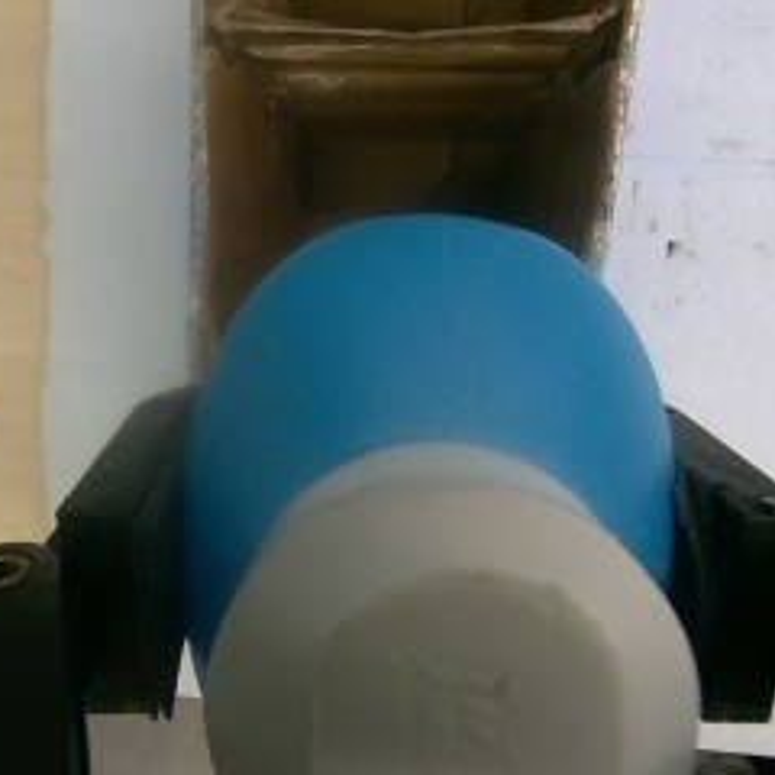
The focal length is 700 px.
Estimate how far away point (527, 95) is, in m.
0.23
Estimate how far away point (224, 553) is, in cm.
7.7
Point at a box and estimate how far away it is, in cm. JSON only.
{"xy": [389, 104], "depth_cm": 25.4}
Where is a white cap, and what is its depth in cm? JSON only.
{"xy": [453, 637], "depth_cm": 5.2}
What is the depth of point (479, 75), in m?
0.21
